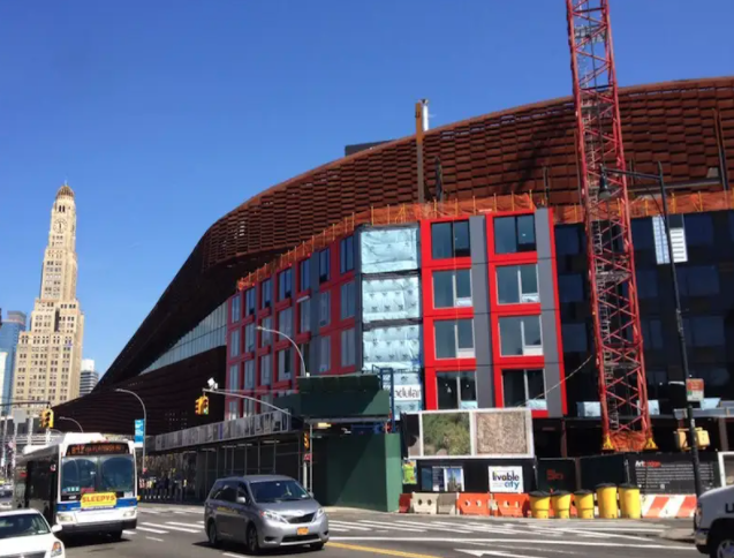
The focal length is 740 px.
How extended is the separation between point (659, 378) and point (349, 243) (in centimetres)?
2325

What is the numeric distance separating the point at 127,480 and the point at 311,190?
188 feet

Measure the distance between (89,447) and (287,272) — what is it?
42.7 meters

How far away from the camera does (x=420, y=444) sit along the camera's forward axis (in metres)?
39.6

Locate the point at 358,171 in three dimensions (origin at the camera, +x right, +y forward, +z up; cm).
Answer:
(-81, 7450, 1079)

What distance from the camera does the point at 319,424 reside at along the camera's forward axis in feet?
144

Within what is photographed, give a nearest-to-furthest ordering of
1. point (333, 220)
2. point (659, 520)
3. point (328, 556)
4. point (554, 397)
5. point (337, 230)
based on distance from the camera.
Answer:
1. point (328, 556)
2. point (659, 520)
3. point (554, 397)
4. point (337, 230)
5. point (333, 220)

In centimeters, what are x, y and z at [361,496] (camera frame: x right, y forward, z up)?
(-30, 3931, -1148)

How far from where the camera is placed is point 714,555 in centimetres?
1188

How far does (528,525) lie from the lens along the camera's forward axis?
25.8 meters

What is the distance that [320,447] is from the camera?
1674 inches

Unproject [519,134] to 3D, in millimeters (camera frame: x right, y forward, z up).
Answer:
(14032, 68625, 13341)

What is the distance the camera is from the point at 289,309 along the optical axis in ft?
206

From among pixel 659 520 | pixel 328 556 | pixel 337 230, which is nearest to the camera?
pixel 328 556

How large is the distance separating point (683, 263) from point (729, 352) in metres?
6.54

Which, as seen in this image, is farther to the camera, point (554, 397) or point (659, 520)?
point (554, 397)

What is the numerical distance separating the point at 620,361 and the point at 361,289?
18.3 meters

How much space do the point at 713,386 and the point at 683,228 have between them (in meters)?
10.8

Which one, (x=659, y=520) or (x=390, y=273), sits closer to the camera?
(x=659, y=520)

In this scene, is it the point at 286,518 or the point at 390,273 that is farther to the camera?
the point at 390,273

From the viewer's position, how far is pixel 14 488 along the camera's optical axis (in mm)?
28188

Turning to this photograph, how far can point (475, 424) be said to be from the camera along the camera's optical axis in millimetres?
39000

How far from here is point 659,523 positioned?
2519cm
